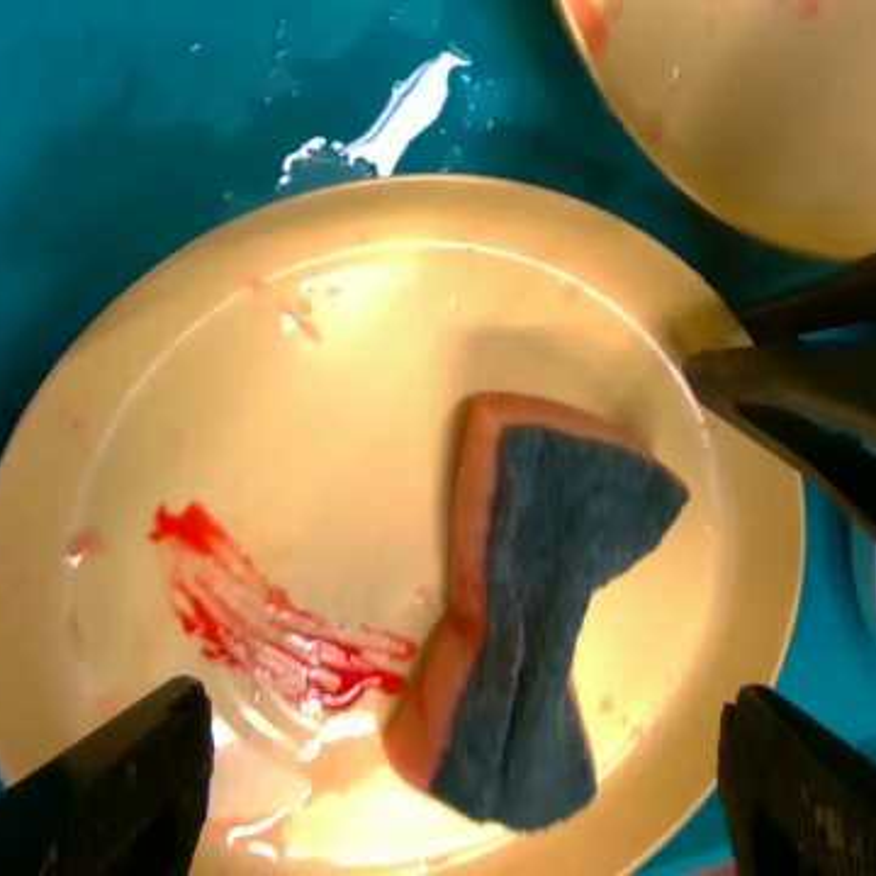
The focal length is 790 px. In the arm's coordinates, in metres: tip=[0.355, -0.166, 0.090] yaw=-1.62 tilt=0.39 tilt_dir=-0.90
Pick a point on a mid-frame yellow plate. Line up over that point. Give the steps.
Mid-frame yellow plate: at (298, 417)
Where the gripper would land: (346, 510)
Offset right in the picture ~ -0.010 m
Offset up in the picture ~ 0.023 m
Picture right, in the arm's axes = (cos(yaw), sin(yaw)) = (cos(-1.62), sin(-1.62)) = (-0.049, -0.999)
Picture up, in the arm's axes = (-sin(yaw), cos(yaw)) = (0.999, -0.049)
Move = offset right * picture right + offset up * picture up = -0.010 * (-0.049, -0.999) + 0.023 * (0.999, -0.049) = (0.023, 0.009) m
Goal = tip + move = (0.355, -0.166) + (0.023, 0.009) = (0.378, -0.157) m
Distance to move = sqrt(0.023**2 + 0.009**2) = 0.025 m
Already lined up (within 0.02 m)? 0.025 >= 0.02, so no
